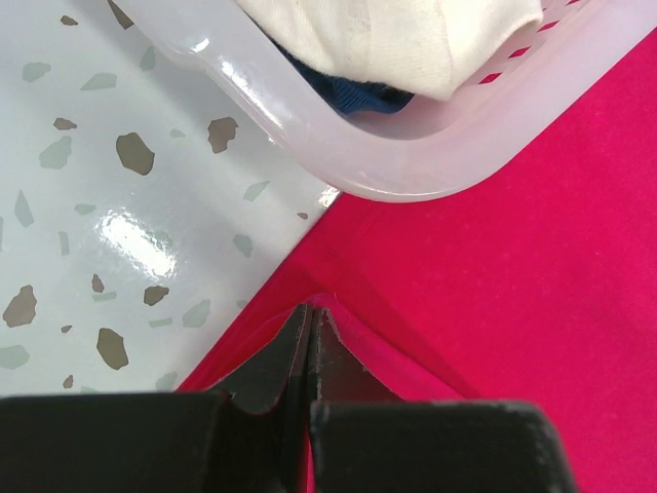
Find the depth of the red cloth at (514, 285). (Unit: millimetres) Digits only.
Answer:
213
What lateral correction lines the TCP up with the red cloth at (514, 285), in millimetres?
Answer:
right by 105
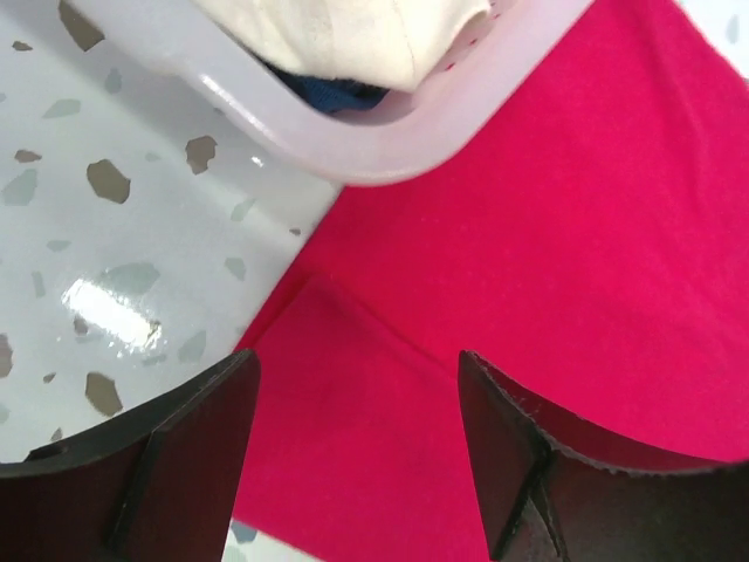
Find the depth of the red fabric at (357, 471). (Unit: millimetres) Digits only.
Answer:
230
What lateral correction lines the TCP up with the red cloth at (574, 251), in millimetres?
Answer:
right by 113
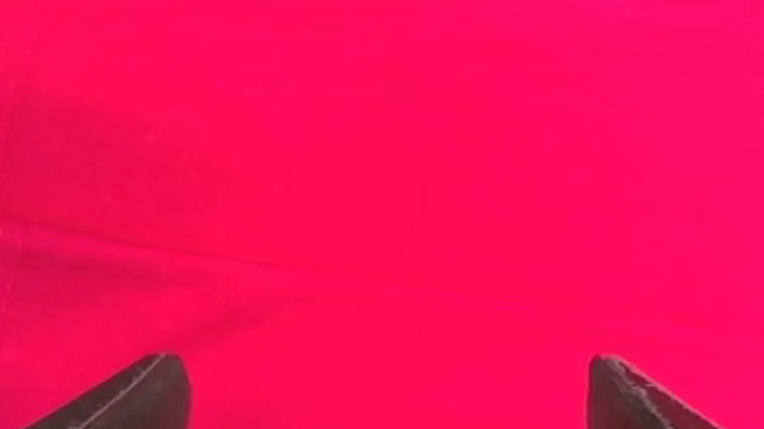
Find the depth of the red fabric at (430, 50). (Unit: millimetres) Digits only.
Answer:
313
What lateral correction lines the TCP up with the red fabric, in millimetres?
Answer:
right by 9
